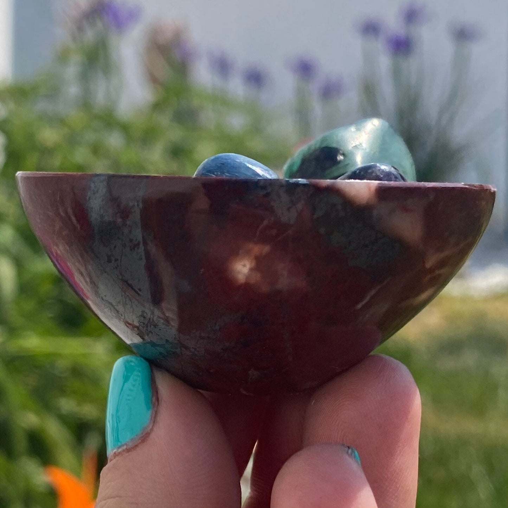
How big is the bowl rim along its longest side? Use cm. 6.9 centimetres
